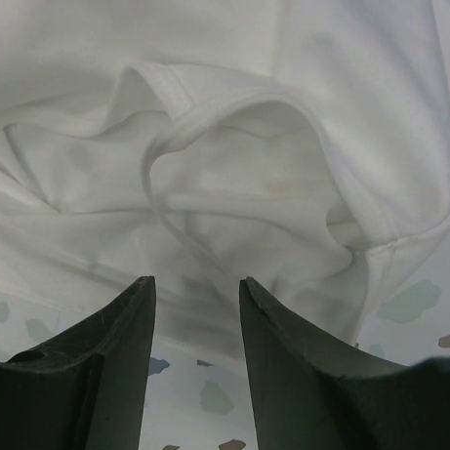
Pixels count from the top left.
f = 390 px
The lateral shift required before the jaws line up with the fabric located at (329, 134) is 0.041 m to the right.
